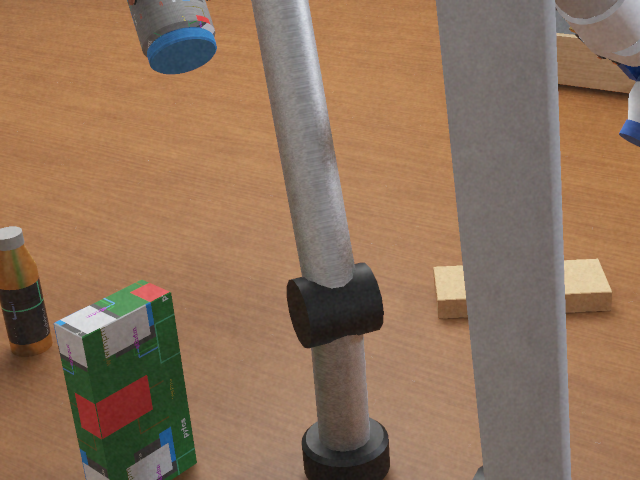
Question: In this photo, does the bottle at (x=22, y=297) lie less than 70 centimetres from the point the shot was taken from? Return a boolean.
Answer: false

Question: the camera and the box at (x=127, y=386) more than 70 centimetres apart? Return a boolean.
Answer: true

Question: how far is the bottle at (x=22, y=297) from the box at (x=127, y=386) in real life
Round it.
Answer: 29 centimetres

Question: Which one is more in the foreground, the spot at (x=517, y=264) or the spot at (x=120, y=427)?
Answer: the spot at (x=517, y=264)

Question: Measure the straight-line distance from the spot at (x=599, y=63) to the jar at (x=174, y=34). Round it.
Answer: 82 centimetres

